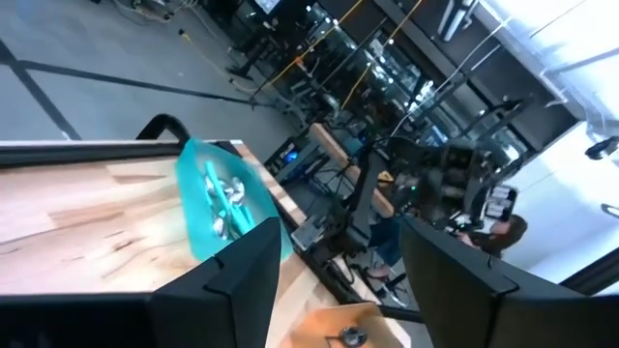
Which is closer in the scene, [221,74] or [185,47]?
[185,47]

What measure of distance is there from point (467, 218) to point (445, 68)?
4.517 metres

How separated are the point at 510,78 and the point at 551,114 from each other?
0.743 m

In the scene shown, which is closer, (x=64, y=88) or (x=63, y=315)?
(x=63, y=315)

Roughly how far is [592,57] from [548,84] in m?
0.681

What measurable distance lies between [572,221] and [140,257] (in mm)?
5068

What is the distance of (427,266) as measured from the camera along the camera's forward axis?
0.085 metres

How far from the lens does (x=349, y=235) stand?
2.259 feet

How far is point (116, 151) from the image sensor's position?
0.511 metres

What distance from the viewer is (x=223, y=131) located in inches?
117.91

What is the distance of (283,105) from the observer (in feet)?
15.634

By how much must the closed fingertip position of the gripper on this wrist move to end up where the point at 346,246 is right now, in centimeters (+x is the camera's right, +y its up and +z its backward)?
(6.6, -13.5, -59.2)

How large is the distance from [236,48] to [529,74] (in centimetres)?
426.9

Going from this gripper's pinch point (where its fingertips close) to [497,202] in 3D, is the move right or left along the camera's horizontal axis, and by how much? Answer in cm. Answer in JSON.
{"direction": "right", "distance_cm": 27.0}

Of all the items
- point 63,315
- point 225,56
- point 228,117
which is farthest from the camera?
point 225,56

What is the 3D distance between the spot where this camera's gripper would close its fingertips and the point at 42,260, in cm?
38.1

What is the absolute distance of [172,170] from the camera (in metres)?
0.607

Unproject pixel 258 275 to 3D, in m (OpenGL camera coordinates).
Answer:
(-0.013, -0.023, -0.075)

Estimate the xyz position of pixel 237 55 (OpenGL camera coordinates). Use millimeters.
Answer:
(-1192, 1924, -4943)

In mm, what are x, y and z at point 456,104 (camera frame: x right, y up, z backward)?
(2022, 1020, -4404)

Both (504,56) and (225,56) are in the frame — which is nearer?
(504,56)

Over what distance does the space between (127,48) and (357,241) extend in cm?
294.1

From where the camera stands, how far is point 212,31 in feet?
16.702

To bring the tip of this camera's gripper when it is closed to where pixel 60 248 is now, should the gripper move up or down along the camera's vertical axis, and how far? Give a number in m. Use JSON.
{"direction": "down", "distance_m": 0.063}

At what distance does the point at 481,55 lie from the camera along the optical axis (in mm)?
4285

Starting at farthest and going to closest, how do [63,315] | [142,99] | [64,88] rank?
[142,99]
[64,88]
[63,315]

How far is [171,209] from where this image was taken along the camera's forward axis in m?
0.534
